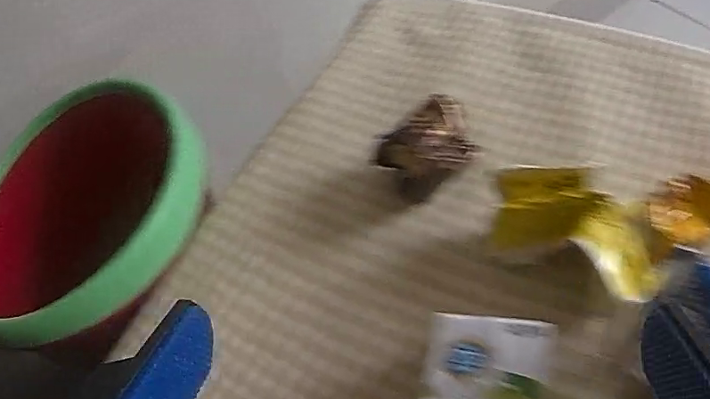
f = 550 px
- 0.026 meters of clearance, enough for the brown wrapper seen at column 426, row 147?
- no
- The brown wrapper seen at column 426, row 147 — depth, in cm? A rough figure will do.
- approx. 31 centimeters
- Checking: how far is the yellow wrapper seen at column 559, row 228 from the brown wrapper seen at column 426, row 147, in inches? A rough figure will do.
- approx. 4 inches
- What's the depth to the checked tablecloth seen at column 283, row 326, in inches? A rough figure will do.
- approx. 11 inches
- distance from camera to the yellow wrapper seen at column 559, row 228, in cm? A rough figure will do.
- approx. 27 centimeters
